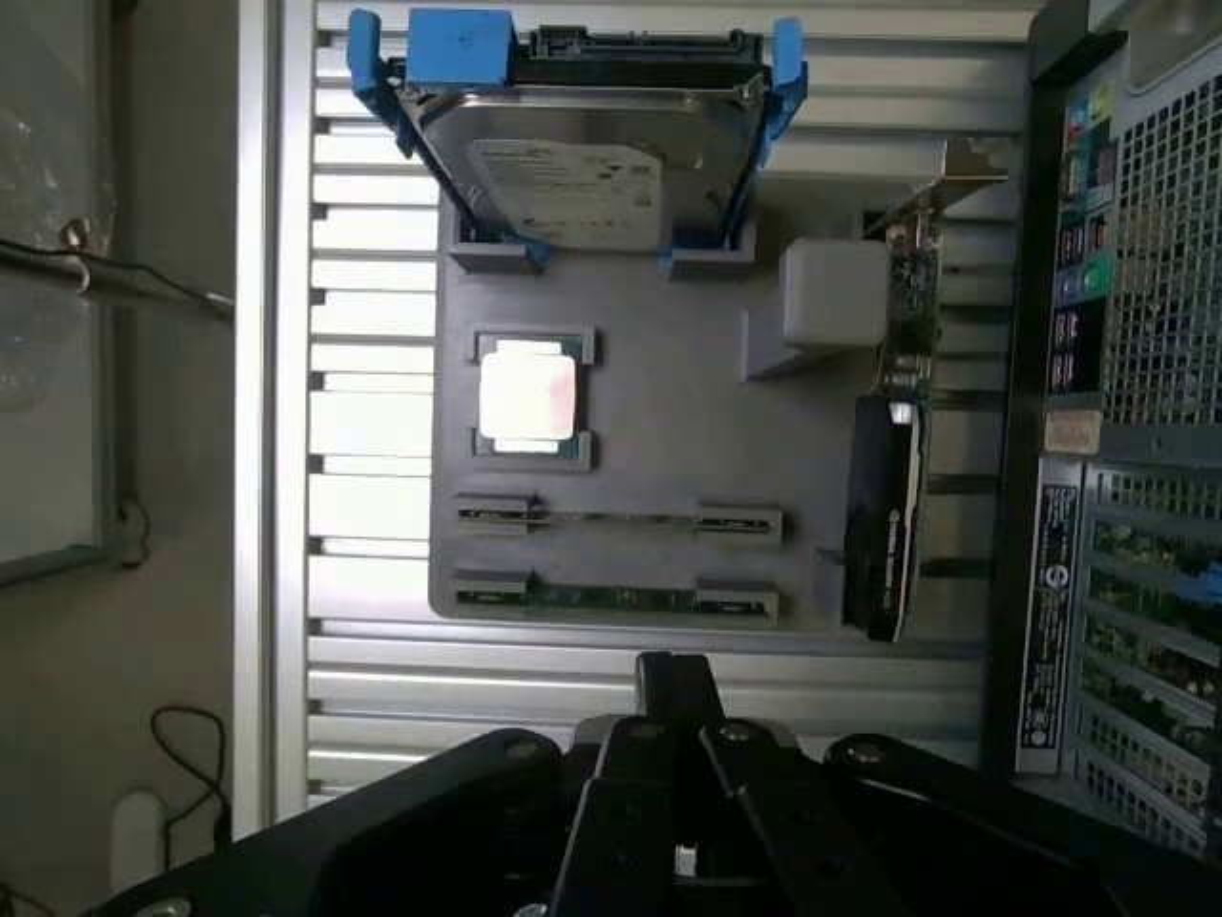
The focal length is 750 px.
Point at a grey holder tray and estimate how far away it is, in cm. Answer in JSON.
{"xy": [631, 383], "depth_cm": 34.4}
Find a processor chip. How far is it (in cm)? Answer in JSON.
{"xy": [529, 400], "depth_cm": 33.3}
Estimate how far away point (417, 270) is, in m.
0.355
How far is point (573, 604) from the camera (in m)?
0.350
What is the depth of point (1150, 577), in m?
0.280
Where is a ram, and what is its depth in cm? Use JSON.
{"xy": [615, 598], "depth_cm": 35.0}
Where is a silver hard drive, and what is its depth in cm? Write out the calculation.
Pixel: (575, 182)
Opposite edges: (447, 175), (752, 160)
Span in the image = sqrt((752 - 447)^2 + (175 - 160)^2) = 305 px
True span ≈ 10.0 cm
Depth = focal length * true span / span in the image = 750 * 10.0 / 305 = 24.6 cm
